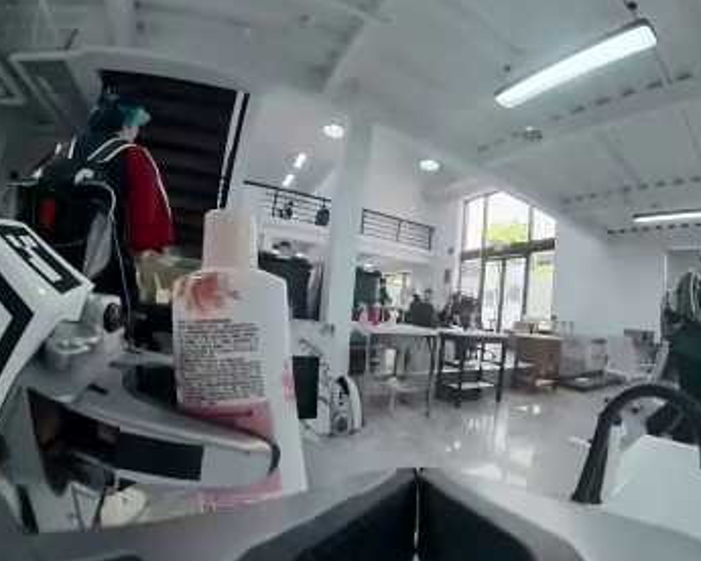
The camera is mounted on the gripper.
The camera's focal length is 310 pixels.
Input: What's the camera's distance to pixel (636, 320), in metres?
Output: 4.108
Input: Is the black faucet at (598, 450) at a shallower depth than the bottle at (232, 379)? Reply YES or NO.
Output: NO
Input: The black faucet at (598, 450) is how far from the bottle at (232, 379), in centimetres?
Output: 60.5
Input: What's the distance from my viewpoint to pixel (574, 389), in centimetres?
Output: 378.3
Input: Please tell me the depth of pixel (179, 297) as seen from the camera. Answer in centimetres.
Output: 15.7
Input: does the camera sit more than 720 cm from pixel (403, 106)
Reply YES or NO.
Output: NO
